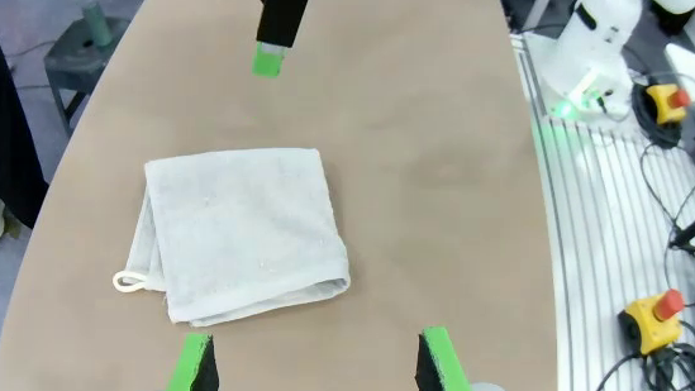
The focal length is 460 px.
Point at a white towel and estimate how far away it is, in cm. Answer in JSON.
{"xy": [237, 239], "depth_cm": 46.5}
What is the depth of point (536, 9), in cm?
180.2
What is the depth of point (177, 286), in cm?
44.8
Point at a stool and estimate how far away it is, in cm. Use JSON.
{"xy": [74, 60], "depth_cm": 121.8}
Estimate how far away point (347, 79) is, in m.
0.587
